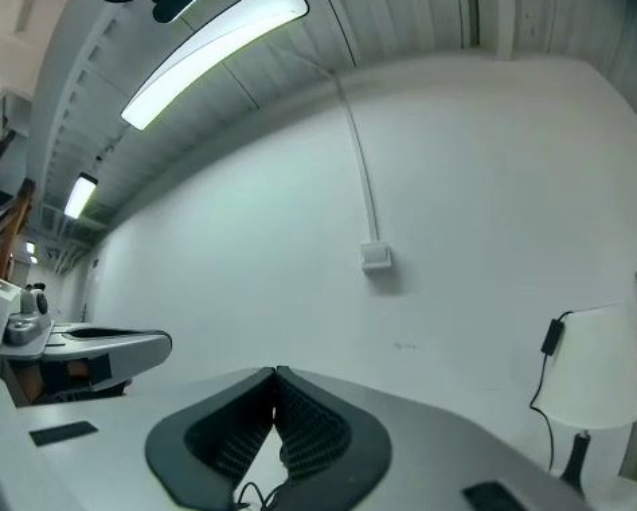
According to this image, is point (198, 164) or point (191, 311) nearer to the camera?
point (191, 311)

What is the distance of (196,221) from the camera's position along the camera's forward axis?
1055 mm

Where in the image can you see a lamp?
[596, 386]

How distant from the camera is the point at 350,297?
0.62m

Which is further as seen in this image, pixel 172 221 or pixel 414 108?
pixel 172 221

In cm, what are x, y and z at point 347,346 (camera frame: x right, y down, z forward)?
(9.2, 26.7, 57.5)

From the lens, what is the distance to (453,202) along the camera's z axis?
610 mm

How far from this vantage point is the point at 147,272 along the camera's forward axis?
112.2 cm

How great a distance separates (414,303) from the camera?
0.56 metres

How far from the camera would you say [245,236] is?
86.7cm

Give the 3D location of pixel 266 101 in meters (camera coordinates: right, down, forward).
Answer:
(-0.316, -1.081, 1.209)

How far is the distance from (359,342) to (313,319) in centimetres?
16.0

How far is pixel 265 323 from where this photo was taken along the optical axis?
691 millimetres

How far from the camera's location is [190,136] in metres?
1.33

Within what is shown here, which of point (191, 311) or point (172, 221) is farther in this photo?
point (172, 221)

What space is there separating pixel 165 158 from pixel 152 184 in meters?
0.36

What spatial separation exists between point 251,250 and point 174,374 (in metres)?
0.76

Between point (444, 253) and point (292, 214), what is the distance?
0.55 meters
